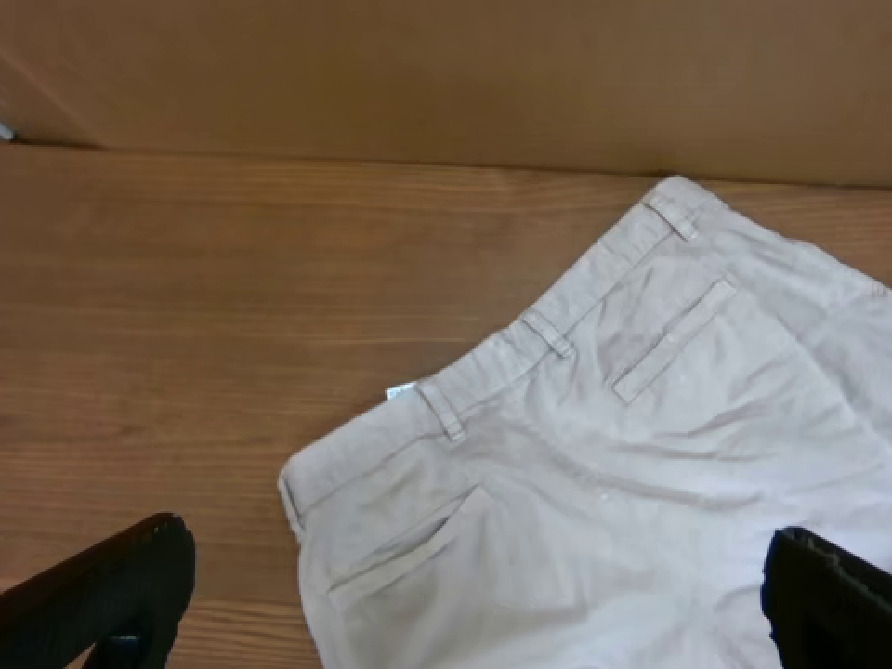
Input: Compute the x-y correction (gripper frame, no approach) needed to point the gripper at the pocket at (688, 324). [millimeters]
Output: 172 millimeters to the right; 140 millimeters down
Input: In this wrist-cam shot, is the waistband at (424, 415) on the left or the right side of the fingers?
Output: left
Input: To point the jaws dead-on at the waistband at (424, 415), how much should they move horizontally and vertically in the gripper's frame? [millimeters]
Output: 46 millimeters to the left; 197 millimeters down
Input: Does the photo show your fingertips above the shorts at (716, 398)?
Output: no
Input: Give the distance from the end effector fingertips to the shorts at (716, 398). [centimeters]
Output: 43.2 centimeters
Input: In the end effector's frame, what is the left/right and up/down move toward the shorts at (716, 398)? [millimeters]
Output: 188 millimeters to the right; 186 millimeters down
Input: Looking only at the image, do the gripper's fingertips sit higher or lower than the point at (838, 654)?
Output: higher
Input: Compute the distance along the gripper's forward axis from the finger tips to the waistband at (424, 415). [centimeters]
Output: 33.5 centimeters
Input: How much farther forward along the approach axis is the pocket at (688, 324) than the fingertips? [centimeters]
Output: 38.5 centimeters
